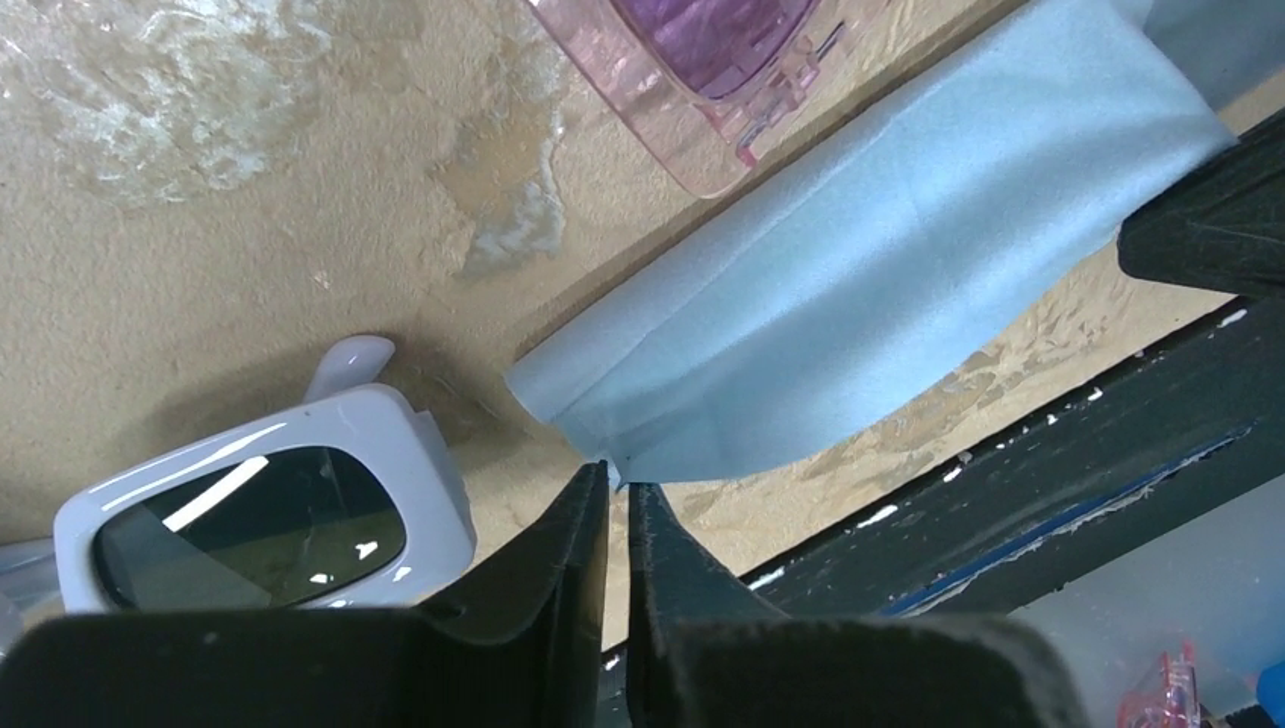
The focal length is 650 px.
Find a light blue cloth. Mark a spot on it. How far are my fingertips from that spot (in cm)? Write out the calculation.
Where the fingertips would meet: at (617, 477), depth ≈ 14.8 cm
Light blue cloth: at (823, 302), depth ≈ 13.6 cm
Ahead = object depth − fingertip depth = 13.6 − 14.8 = -1.2 cm
Right of the fingertips ≈ 4.4 cm
Down from the fingertips ≈ -3.8 cm
Straight-line distance = √(ahead² + right² + down²) = √((-1.2)² + 4.4² + (-3.8)²) = 5.9 cm
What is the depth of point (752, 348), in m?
0.14
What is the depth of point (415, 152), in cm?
10.3
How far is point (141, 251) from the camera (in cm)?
10.2
